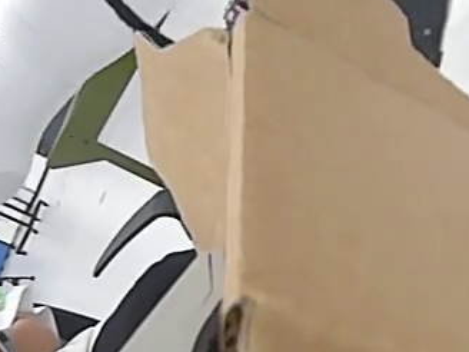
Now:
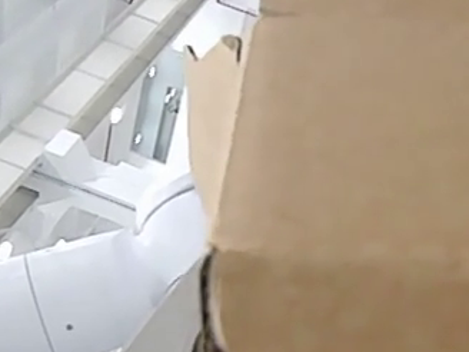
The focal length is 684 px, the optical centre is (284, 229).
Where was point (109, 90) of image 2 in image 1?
out of view
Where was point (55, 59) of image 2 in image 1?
out of view
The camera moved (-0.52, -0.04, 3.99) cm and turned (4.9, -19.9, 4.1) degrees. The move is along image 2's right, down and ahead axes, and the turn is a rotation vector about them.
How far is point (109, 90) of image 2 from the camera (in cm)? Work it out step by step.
Same point in image 1: out of view, so can't triangulate
Estimated depth: about 583.1 cm
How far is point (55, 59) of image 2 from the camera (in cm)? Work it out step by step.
Same point in image 1: out of view, so can't triangulate
Estimated depth: about 584.7 cm
